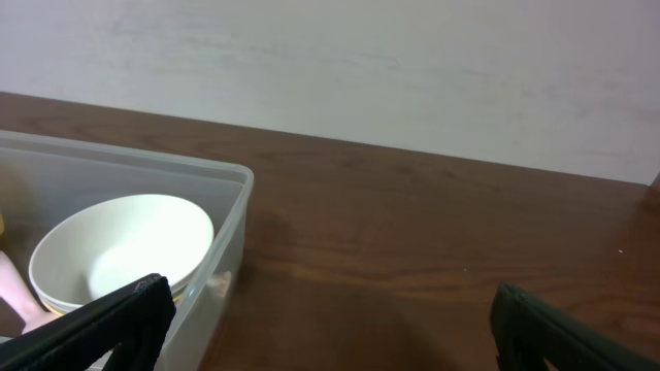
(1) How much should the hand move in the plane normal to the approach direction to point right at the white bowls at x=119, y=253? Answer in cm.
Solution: left: 16.8, down: 9.0
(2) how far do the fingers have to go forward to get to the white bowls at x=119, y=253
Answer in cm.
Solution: 14.6
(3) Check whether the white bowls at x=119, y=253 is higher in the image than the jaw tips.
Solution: yes
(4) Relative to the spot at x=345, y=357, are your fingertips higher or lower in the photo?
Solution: higher
